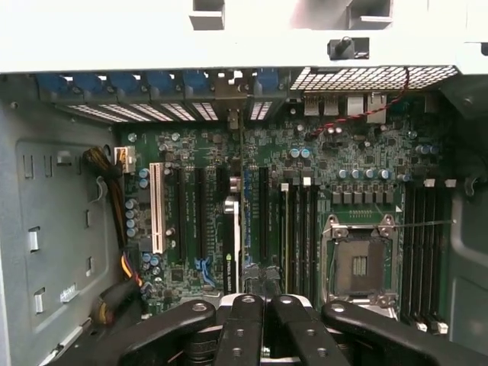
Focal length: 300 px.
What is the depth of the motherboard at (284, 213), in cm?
29.3
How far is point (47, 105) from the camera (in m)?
0.19
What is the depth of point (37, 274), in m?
0.18
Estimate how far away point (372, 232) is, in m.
0.30
